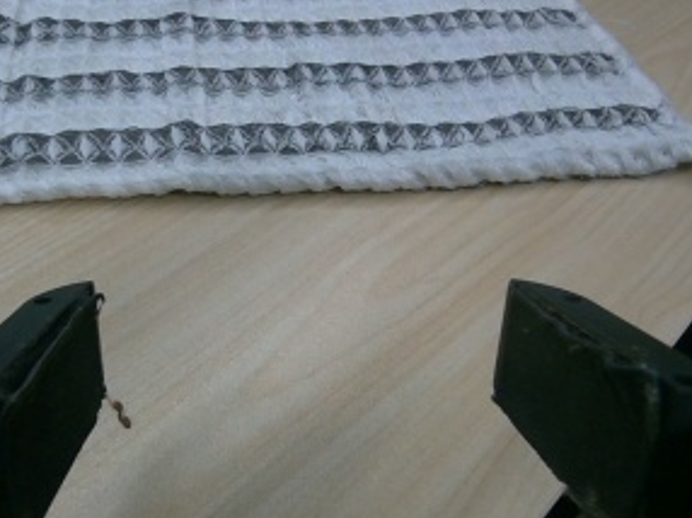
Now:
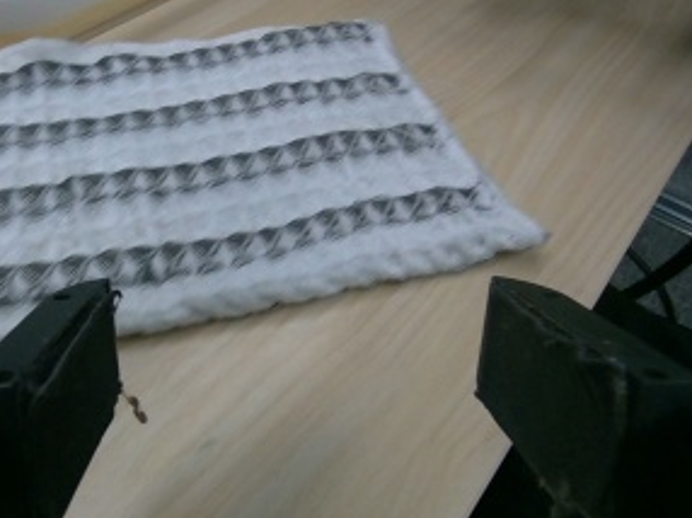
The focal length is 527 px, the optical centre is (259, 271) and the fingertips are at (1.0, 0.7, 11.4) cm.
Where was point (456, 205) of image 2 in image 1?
[640, 121]
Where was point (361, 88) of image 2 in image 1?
[542, 20]
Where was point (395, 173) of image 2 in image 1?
[581, 90]
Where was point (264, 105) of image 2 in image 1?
[455, 26]
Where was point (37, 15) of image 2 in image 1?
out of view
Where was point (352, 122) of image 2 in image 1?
[537, 46]
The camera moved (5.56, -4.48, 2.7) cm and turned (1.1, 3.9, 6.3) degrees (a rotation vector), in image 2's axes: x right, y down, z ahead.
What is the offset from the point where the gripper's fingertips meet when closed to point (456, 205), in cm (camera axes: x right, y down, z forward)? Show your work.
Same point in image 1: (640, 121)
Lens distortion: small
Corrected for the turn = (640, 121) rotated by (-1.1, -3.9, -6.3) degrees = (569, 101)
Disparity in x = 569 - 456 = 113 px
Pixels from centre = 569 - 259 = 310 px
Depth = (focal length * move right - pixels from centre * move ahead) / disparity = (527 * 5.56 - 310 * 2.7) / 113 = (2930.12 - 837) / 113 = 2093.12 / 113 = 18.5 cm
Right of the camera = (x - centre x) * depth / focal length = (456 - 259) * 18.5 / 527 = 6.9 cm
Down from the camera = (y - centre y) * depth / focal length = (205 - 271) * 18.5 / 527 = -2.3 cm
From the fingertips = (right, down, depth) - fingertips = (6.9, -2.3, 18.5) - (1.0, 0.7, 11.4) = (5.9, -3.0, 7.1) cm
Would closing now pinch that exact spot? no
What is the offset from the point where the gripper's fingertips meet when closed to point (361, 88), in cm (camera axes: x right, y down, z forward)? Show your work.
Same point in image 1: (542, 20)
Lens distortion: small
Corrected for the turn = (542, 20) rotated by (-1.1, -3.9, -6.3) degrees = (468, 14)
Disparity in x = 468 - 361 = 107 px
Pixels from centre = 468 - 259 = 209 px
Depth = (focal length * move right - pixels from centre * move ahead) / disparity = (527 * 5.56 - 209 * 2.7) / 107 = (2930.12 - 564.3) / 107 = 2365.82 / 107 = 22.1 cm
Right of the camera = (x - centre x) * depth / focal length = (361 - 259) * 22.1 / 527 = 4.3 cm
Down from the camera = (y - centre y) * depth / focal length = (88 - 271) * 22.1 / 527 = -7.7 cm
From the fingertips = (right, down, depth) - fingertips = (4.3, -7.7, 22.1) - (1.0, 0.7, 11.4) = (3.3, -8.4, 10.7) cm
Would closing now pinch that exact spot? no
